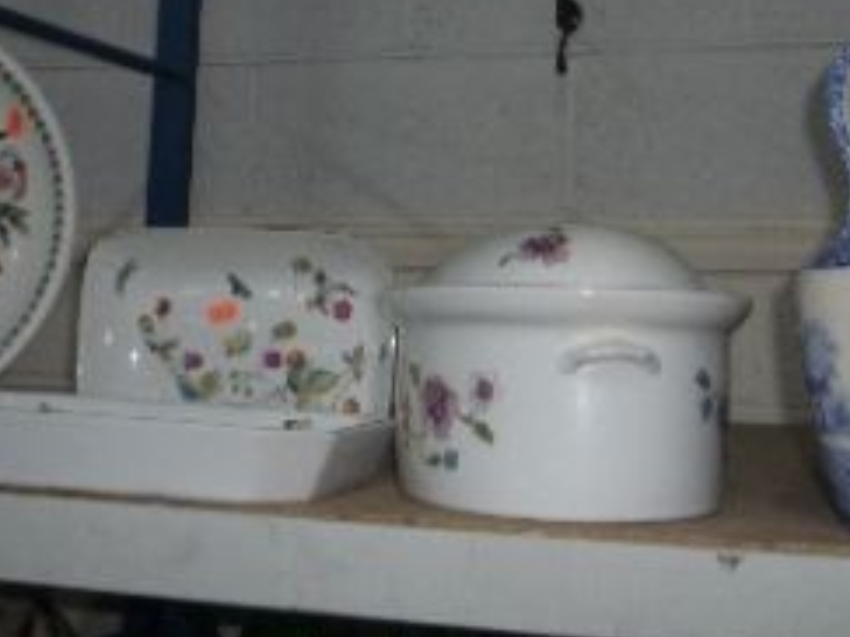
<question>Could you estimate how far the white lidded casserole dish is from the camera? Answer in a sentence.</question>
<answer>The distance from the camera to the white lidded casserole dish comes out to 961 millimeters.</answer>
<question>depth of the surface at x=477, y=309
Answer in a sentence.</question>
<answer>In camera coordinates, the surface at x=477, y=309 has a depth of 977 millimeters.</answer>
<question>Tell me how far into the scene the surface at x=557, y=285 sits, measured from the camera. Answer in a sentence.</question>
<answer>Judging by eye, the surface at x=557, y=285 is 963 millimeters from the camera.</answer>
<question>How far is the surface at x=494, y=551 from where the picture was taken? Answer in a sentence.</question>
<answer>The distance from the camera to the surface at x=494, y=551 comes out to 917 millimeters.</answer>
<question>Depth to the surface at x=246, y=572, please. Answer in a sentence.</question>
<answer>Along the camera's viewing axis, the surface at x=246, y=572 is 956 millimeters out.</answer>
